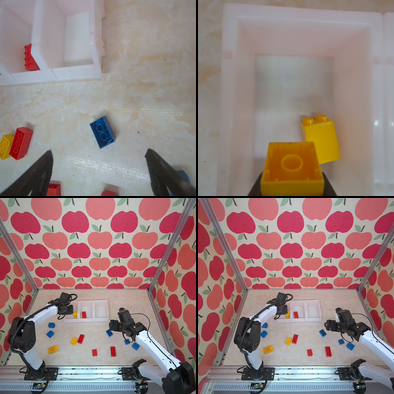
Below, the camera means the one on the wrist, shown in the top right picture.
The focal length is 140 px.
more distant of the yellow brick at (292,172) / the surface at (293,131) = surface at (293,131)
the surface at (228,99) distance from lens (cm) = 10.0
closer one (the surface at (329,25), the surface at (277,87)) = surface at (329,25)
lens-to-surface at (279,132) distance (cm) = 17.8
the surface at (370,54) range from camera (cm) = 11.2
